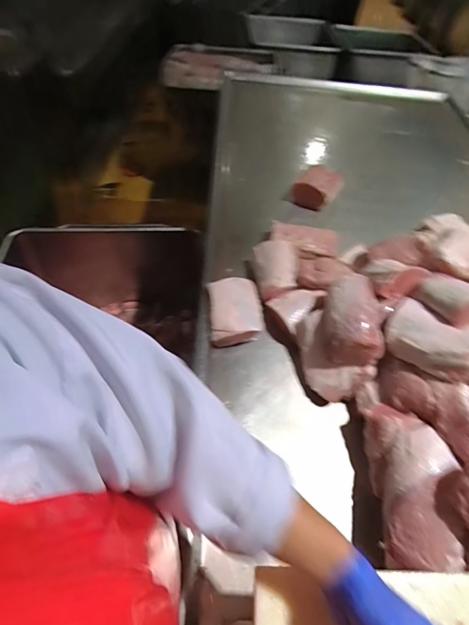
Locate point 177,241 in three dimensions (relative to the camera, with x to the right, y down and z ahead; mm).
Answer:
(-215, -267, 1335)

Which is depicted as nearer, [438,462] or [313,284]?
[438,462]

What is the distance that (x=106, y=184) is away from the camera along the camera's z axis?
2.535m

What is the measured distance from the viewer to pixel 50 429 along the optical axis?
0.192m

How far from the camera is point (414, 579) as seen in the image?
43.3 cm

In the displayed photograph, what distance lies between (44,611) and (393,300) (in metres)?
0.739

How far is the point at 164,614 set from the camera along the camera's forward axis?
32.5cm

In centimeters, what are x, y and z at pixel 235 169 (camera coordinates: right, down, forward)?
(0.5, -62.0, 154.5)

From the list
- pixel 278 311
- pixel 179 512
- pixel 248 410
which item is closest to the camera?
pixel 179 512

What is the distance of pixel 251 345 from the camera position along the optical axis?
83.5 centimetres

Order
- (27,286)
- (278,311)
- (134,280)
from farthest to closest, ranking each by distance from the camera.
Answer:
(134,280), (278,311), (27,286)

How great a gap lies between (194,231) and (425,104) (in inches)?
60.90

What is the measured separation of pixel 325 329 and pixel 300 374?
0.417ft

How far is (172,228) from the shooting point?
1.302m

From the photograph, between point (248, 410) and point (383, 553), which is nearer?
point (383, 553)

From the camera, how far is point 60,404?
0.659 feet

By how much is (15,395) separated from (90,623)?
0.505ft

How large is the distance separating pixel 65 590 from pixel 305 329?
0.646 metres

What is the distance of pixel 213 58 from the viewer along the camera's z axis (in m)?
2.202

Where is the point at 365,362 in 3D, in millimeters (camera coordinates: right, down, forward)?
(258, 98, 705)

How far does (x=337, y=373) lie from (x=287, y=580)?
0.393 metres

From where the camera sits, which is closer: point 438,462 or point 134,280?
point 438,462

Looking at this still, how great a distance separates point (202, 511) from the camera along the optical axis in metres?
0.351
